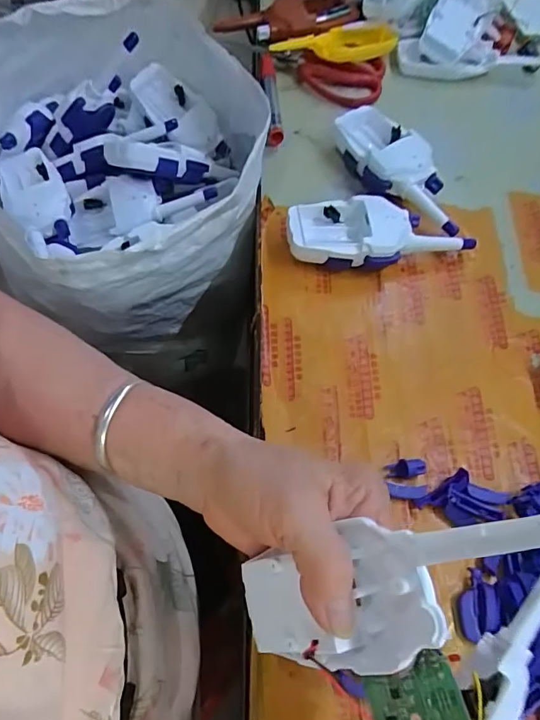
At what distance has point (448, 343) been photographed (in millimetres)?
429

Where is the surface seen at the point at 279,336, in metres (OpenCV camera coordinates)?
(0.005, -0.015, 0.412)

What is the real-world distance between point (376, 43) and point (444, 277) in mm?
311

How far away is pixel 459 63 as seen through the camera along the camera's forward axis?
0.644 meters

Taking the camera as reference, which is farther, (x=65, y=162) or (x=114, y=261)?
(x=65, y=162)

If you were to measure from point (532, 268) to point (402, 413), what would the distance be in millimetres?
213

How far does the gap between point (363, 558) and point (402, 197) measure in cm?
39.2

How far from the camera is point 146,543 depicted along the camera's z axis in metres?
0.307

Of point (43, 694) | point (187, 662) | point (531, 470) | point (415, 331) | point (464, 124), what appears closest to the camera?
point (43, 694)

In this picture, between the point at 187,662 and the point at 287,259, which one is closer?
the point at 187,662

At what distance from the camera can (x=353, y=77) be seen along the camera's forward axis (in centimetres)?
60.5

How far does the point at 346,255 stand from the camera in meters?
0.439

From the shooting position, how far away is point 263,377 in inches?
15.12

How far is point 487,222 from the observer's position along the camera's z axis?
1.684ft

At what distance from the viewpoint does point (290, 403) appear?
1.239ft

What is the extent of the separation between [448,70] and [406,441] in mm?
485

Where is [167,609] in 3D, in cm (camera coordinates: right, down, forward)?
(-7.3, 17.8, 29.5)

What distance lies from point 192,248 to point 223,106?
0.703ft

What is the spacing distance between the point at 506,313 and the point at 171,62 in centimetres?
43.8

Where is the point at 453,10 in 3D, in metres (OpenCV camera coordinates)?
(0.202, -0.388, 0.646)

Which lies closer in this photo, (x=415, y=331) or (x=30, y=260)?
(x=30, y=260)

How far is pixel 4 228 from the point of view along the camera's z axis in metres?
0.383

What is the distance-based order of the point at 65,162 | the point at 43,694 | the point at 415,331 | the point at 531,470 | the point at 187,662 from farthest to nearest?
the point at 65,162 → the point at 415,331 → the point at 531,470 → the point at 187,662 → the point at 43,694
